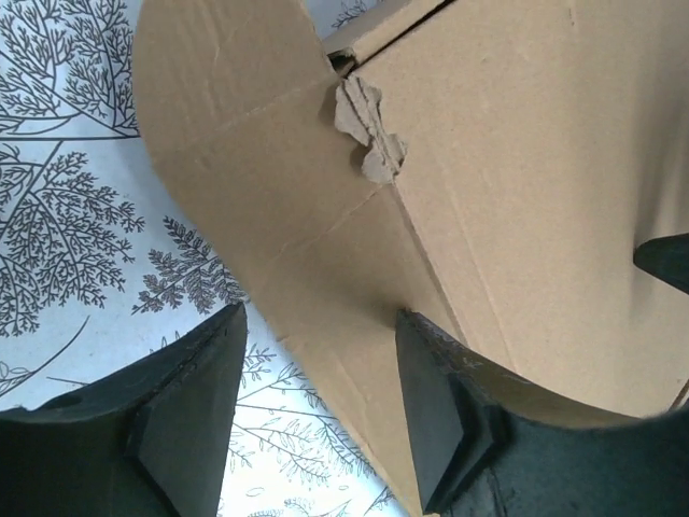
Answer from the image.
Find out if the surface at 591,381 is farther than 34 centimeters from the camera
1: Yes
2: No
2
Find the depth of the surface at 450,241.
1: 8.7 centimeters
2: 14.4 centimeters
2
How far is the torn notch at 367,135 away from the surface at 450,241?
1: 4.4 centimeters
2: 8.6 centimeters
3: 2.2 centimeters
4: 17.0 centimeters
1
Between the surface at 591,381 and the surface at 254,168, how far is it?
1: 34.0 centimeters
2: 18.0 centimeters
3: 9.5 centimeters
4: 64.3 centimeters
2
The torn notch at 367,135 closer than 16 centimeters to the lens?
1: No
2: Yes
2
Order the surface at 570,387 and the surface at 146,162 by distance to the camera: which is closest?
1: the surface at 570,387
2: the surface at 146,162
2
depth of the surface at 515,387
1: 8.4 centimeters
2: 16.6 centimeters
1
